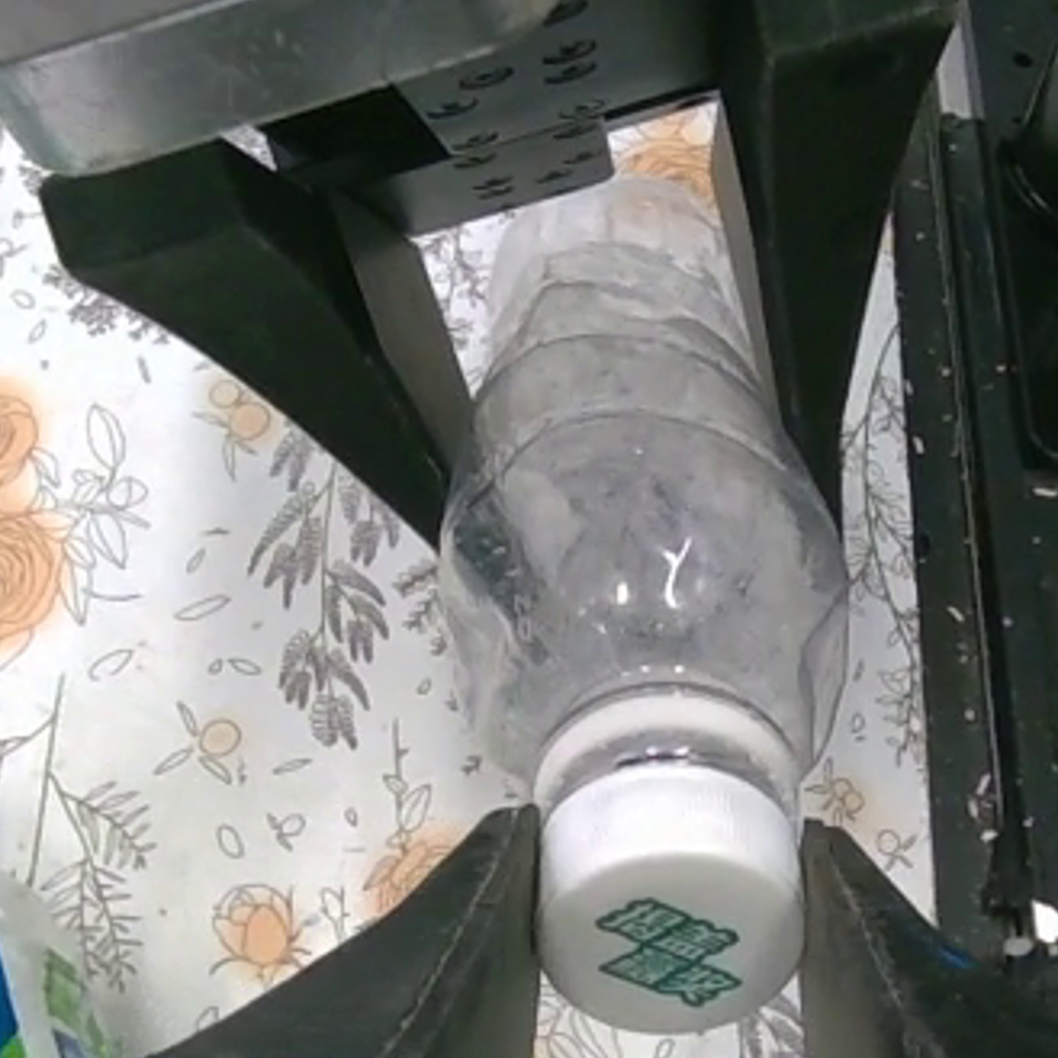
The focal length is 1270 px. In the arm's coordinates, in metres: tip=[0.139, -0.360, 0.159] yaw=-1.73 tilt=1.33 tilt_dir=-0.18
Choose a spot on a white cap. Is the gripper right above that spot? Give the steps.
White cap: at (670, 879)
Spot straight below the gripper: (673, 849)
Offset right in the picture: about -0.002 m
Offset up in the picture: about -0.009 m
Picture right, in the arm's axes = (cos(yaw), sin(yaw)) = (cos(-1.73), sin(-1.73)) = (-0.159, -0.987)
Picture up, in the arm's axes = (-sin(yaw), cos(yaw)) = (0.987, -0.159)
Move = offset right * picture right + offset up * picture up = -0.002 * (-0.159, -0.987) + (-0.009) * (0.987, -0.159) = (-0.009, 0.003) m
Goal = tip + move = (0.139, -0.360) + (-0.009, 0.003) = (0.130, -0.357) m
Distance to move = sqrt((-0.009)^2 + 0.003^2) = 0.009 m
Lined up (within 0.02 m)? 0.009 < 0.02, so yes
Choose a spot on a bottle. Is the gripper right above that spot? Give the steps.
Bottle: at (641, 564)
Spot straight below the gripper: (673, 849)
Offset right in the picture: about -0.005 m
Offset up in the picture: about 0.033 m
Picture right, in the arm's axes = (cos(yaw), sin(yaw)) = (cos(-1.73), sin(-1.73)) = (-0.159, -0.987)
Picture up, in the arm's axes = (-sin(yaw), cos(yaw)) = (0.987, -0.159)
Move = offset right * picture right + offset up * picture up = -0.005 * (-0.159, -0.987) + 0.033 * (0.987, -0.159) = (0.033, 0.000) m
Goal = tip + move = (0.139, -0.360) + (0.033, 0.000) = (0.172, -0.360) m
Distance to move = sqrt(0.033^2 + 0.000^2) = 0.033 m
Lined up (within 0.02 m)? 0.033 >= 0.02, so no
